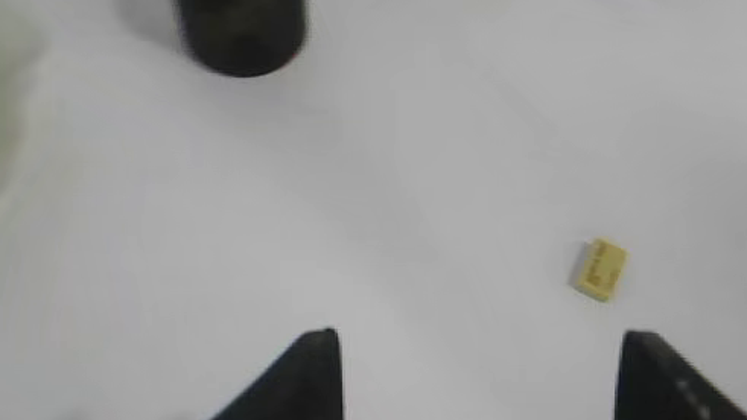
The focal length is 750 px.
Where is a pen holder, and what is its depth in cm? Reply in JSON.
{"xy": [241, 6], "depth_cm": 42.1}
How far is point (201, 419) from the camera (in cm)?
37.7
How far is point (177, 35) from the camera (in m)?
0.478
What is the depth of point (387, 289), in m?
0.421
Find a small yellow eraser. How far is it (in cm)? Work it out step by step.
Pixel: (600, 273)
Edges: (589, 296), (613, 243)
Span in the image = sqrt((613 - 589)^2 + (296 - 243)^2) = 58 px
Physical span ≈ 3.5 cm
Distance from the camera = focal length * physical span / span in the image = 750 * 3.5 / 58 = 45.3 cm
